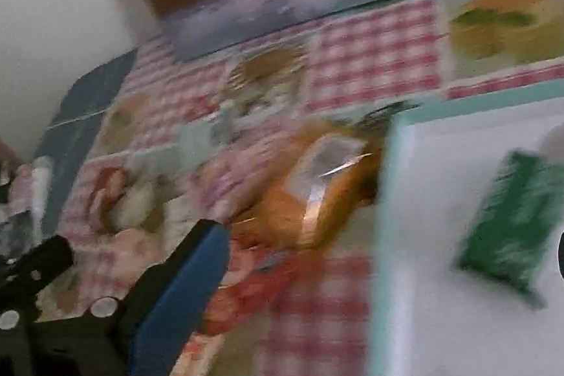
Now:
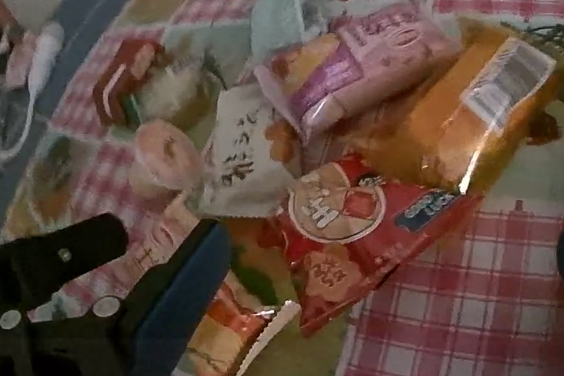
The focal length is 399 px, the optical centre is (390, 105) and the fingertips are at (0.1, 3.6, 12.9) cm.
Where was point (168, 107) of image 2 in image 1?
[137, 217]
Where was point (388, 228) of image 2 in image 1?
[247, 275]
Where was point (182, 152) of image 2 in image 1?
[149, 248]
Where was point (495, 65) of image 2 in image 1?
[306, 160]
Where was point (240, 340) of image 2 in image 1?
[188, 360]
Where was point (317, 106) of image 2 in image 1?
[216, 205]
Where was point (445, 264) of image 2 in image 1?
[311, 297]
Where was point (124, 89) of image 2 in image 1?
[105, 207]
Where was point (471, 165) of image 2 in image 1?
[302, 230]
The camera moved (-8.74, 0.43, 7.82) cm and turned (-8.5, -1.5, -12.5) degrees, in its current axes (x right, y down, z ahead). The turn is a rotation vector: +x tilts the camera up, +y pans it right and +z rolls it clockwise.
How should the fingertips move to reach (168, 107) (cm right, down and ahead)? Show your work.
In image 1: (137, 217)
Lens distortion: too large to triangulate
Estimated depth ≈ 23.4 cm
Right of the camera ≈ -14.6 cm
Down from the camera ≈ 0.1 cm
From the fingertips = (right, down, depth) - fingertips = (-14.6, 0.1, 23.4) - (0.1, 3.6, 12.9) = (-14.7, -3.5, 10.5) cm
Between the fingers? no
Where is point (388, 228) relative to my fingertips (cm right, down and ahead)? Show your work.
In image 1: (247, 275)
Lens distortion: too large to triangulate
Estimated depth ≈ 12.9 cm
Right of the camera = (x - centre x) × depth / focal length = (388 - 390) × 12.9 / 399 = -0.1 cm
Down from the camera = (y - centre y) × depth / focal length = (228 - 105) × 12.9 / 399 = 4.0 cm
From the fingertips = (right, down, depth) - fingertips = (-0.1, 4.0, 12.9) - (0.1, 3.6, 12.9) = (-0.2, 0.4, 0.0) cm
Between the fingers? yes
